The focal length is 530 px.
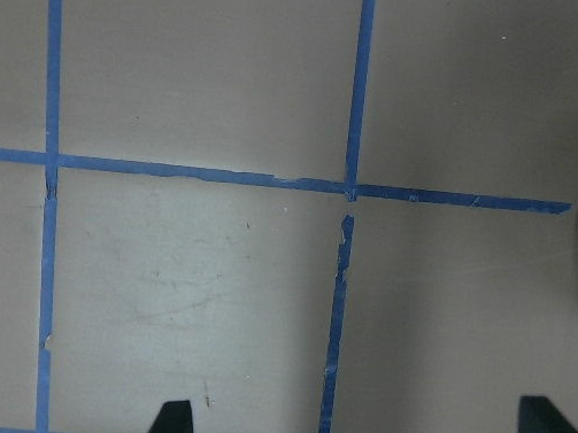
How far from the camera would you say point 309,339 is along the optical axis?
44.9 centimetres

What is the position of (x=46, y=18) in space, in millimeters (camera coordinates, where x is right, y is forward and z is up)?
(-185, 416, 151)

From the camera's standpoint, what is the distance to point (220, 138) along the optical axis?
42.7 centimetres

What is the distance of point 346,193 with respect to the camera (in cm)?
43.2

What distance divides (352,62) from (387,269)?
0.170m

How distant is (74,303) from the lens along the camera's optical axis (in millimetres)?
446

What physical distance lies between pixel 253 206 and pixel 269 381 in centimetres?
15.1

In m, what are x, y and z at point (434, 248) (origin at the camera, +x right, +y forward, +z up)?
(0.121, 0.438, -0.027)

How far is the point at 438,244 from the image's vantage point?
43.7 cm

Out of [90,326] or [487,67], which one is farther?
[90,326]

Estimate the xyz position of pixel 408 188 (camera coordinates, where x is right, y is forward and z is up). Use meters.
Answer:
(0.097, 0.431, 0.022)

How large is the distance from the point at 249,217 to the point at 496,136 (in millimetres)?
210

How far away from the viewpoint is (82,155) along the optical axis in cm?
42.9

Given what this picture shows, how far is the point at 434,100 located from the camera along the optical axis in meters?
0.422

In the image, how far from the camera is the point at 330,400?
1.495 feet

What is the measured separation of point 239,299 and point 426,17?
0.271 metres

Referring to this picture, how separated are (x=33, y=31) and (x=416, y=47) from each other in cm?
29.6

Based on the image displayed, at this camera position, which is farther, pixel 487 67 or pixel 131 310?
pixel 131 310

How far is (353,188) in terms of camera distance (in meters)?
0.431
